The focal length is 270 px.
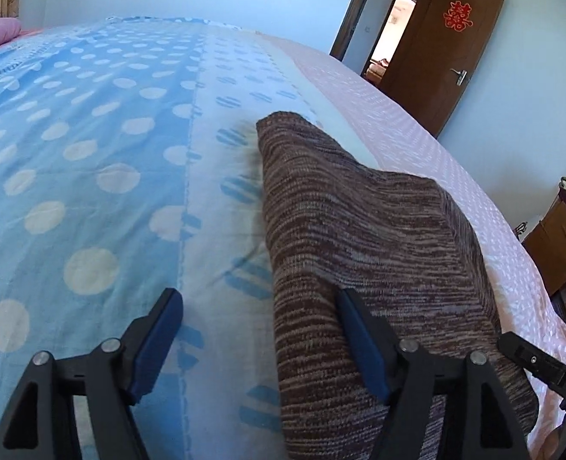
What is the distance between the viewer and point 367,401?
0.08m

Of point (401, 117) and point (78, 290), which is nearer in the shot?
point (78, 290)

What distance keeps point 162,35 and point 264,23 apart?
155.9 cm

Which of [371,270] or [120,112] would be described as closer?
[371,270]

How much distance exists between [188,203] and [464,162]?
88.40 inches

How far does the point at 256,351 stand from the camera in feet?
0.36

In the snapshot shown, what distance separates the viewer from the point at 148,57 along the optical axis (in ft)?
1.08

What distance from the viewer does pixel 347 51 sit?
3243 mm

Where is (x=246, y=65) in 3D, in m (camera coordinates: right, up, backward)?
(-0.060, 0.303, -0.412)

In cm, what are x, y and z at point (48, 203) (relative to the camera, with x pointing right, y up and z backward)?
(-14.8, 1.6, -11.7)

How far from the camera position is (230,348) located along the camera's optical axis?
4.21 inches

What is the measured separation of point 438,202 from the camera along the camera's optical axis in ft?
0.67

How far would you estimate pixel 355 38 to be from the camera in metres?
3.09

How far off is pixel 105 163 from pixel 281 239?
5.47 inches

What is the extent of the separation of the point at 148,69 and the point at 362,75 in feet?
14.06

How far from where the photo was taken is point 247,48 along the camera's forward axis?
0.53 metres

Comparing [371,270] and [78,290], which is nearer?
[78,290]

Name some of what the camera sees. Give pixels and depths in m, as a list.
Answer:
- blue dotted bedcover (50, 173): 0.131 m
